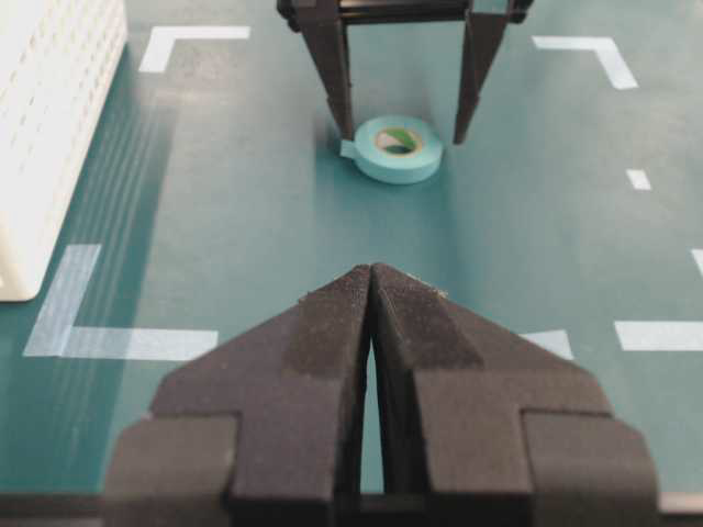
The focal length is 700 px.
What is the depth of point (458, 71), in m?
0.51
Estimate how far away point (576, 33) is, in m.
0.55
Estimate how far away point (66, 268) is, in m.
0.36
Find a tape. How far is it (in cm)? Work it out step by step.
Pixel: (397, 148)
Edge pixels: (353, 141), (441, 158)
Size in the image = sqrt((441 - 353)^2 + (158 - 141)^2) = 90 px
Actual size: about 5.4 cm
Distance = focal length * actual size / size in the image = 700 * 5.4 / 90 = 42.0 cm
